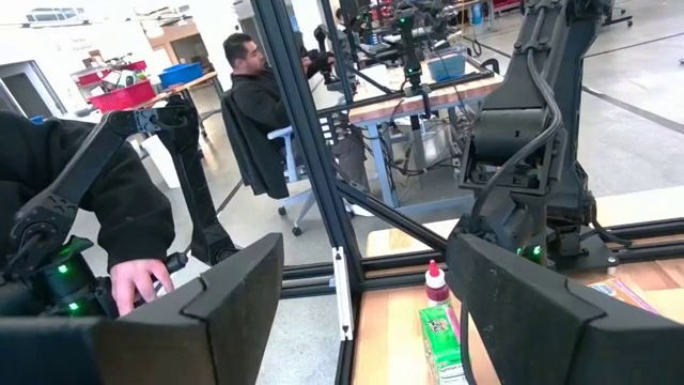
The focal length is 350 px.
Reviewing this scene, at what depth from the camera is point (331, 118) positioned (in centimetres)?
191.6

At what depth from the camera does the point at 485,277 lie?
8.7 centimetres

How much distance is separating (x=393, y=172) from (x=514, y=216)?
7.116 feet

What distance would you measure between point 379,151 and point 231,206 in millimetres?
1907

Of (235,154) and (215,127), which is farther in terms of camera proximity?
(215,127)

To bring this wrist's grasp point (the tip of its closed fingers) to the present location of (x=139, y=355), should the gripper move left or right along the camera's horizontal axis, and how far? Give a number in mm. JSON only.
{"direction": "left", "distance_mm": 35}

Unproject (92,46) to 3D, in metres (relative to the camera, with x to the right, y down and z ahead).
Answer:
(-3.077, -1.779, 4.269)

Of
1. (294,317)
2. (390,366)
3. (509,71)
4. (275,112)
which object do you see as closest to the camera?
(509,71)

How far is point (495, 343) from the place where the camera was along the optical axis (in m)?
0.08

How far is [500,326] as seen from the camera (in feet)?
0.27

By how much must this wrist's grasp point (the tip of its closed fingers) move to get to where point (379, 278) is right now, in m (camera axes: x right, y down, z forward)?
(0.064, 0.148, 0.546)

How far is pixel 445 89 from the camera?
1762 millimetres

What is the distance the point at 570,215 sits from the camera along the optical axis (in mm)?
517

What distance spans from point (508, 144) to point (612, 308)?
277mm

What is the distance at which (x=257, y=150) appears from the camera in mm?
2114

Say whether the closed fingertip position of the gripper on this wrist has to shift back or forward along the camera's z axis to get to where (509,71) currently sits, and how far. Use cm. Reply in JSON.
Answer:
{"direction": "forward", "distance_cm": 23.8}

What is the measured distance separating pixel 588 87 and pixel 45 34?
602.0 cm

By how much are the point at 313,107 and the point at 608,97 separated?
372.3 centimetres

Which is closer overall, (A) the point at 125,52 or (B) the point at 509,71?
(B) the point at 509,71

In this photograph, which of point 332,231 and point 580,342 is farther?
point 332,231

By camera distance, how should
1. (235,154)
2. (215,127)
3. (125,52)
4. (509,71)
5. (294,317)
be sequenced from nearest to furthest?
(509,71) → (294,317) → (235,154) → (125,52) → (215,127)

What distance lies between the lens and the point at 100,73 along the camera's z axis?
400.0 centimetres

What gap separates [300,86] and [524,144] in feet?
1.00

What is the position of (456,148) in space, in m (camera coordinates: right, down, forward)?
(0.809, -0.292, 2.411)

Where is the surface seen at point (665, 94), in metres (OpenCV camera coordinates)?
(2.742, -0.803, 2.909)

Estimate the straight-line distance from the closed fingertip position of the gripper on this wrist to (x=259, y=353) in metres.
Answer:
0.04

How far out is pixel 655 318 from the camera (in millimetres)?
59
